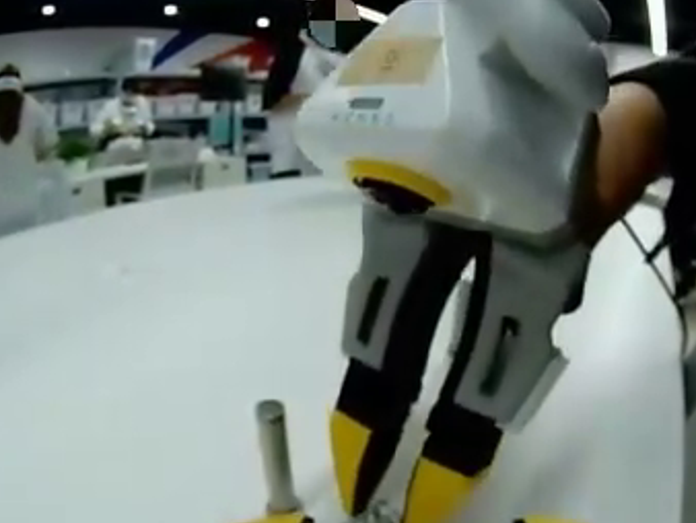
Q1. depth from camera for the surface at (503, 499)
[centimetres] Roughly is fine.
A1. 17 centimetres, roughly.

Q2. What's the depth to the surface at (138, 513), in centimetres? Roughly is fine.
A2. 16 centimetres.

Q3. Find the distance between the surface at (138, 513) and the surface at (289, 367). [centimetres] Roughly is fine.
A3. Best guess: 15 centimetres.

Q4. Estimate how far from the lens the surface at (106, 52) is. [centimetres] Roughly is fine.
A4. That's 355 centimetres.

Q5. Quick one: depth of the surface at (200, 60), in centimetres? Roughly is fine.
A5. Depth: 420 centimetres.

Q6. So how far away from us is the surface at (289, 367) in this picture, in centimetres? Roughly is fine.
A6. The surface at (289, 367) sits about 30 centimetres away.

